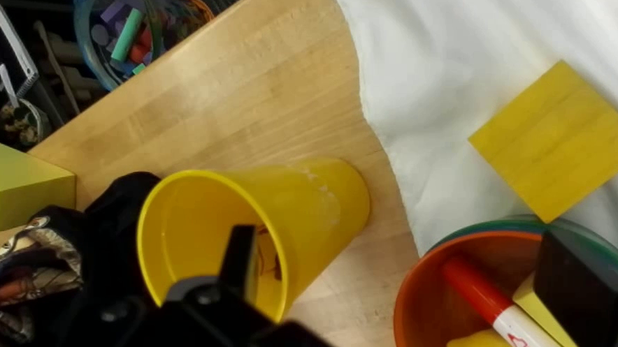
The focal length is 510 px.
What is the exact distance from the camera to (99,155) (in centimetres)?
44.2

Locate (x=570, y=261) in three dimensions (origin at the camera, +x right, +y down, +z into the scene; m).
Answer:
(0.072, 0.024, 0.141)

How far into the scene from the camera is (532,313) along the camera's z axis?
0.763 feet

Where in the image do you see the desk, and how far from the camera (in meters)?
[257,108], 0.354 meters

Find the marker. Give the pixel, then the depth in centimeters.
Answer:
(509,317), 23.9 centimeters

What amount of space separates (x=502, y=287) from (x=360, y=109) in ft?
0.432

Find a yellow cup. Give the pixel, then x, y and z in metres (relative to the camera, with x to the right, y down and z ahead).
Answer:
(312,227), at (0.002, 0.026, 0.242)

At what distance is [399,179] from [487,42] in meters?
0.091

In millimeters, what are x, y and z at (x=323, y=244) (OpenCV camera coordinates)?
(7, 35, 253)

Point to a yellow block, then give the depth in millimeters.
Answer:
(557, 144), 217 millimeters

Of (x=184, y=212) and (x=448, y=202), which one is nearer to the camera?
(x=184, y=212)

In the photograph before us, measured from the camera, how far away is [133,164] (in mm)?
424

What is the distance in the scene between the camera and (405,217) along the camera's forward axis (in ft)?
1.035

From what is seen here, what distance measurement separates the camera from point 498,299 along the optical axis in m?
0.247

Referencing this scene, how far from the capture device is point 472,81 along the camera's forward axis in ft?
0.904

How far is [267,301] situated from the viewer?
0.262m

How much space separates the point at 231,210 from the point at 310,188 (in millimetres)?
54

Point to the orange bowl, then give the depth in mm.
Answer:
(429, 311), 276 mm

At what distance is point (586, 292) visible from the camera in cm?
13.3

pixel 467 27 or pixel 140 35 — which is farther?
pixel 140 35

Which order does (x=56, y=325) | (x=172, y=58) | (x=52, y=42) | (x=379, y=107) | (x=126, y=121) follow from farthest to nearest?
1. (x=52, y=42)
2. (x=126, y=121)
3. (x=172, y=58)
4. (x=56, y=325)
5. (x=379, y=107)

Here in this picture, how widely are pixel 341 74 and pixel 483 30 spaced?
8.8cm
